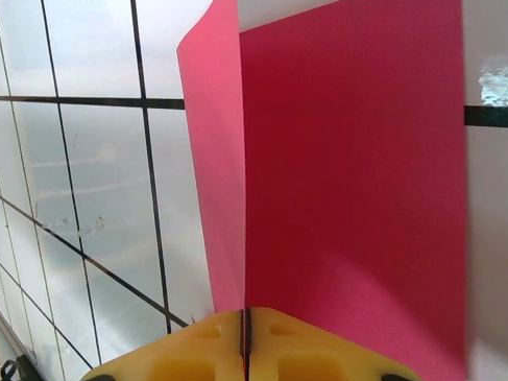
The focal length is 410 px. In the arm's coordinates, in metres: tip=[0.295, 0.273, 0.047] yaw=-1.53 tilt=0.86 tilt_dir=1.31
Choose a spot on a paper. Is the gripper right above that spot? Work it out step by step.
Paper: at (353, 165)
Spot straight below the gripper: (335, 282)
Offset right in the picture ≈ 0.004 m
Offset up in the picture ≈ 0.034 m
Picture right, in the arm's axes = (cos(yaw), sin(yaw)) = (cos(-1.53), sin(-1.53)) = (0.041, -0.999)
Picture up, in the arm's axes = (-sin(yaw), cos(yaw)) = (0.999, 0.041)
Move = offset right * picture right + offset up * picture up = 0.004 * (0.041, -0.999) + 0.034 * (0.999, 0.041) = (0.034, -0.003) m
Target = tip + move = (0.295, 0.273) + (0.034, -0.003) = (0.329, 0.270) m
Distance to move = sqrt(0.034^2 + (-0.003)^2) = 0.034 m
Lined up (within 0.02 m)? 0.034 >= 0.02, so no
